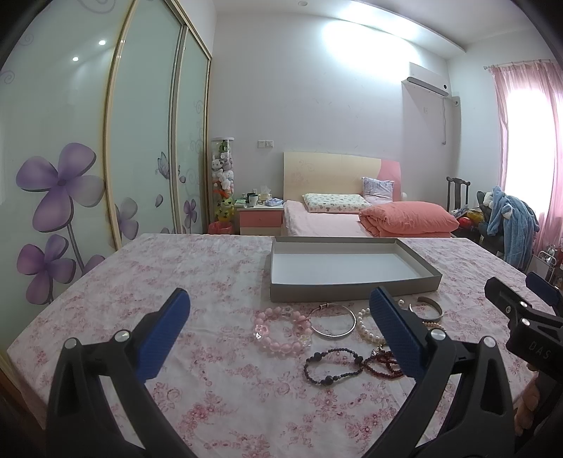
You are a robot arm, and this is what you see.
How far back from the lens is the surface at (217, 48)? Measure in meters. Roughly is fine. 1.87
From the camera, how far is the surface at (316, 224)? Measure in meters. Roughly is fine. 1.70
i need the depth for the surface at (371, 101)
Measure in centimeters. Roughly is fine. 217
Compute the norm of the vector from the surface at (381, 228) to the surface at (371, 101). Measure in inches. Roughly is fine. 71
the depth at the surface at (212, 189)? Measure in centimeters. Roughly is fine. 241
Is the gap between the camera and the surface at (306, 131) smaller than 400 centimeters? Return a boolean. true
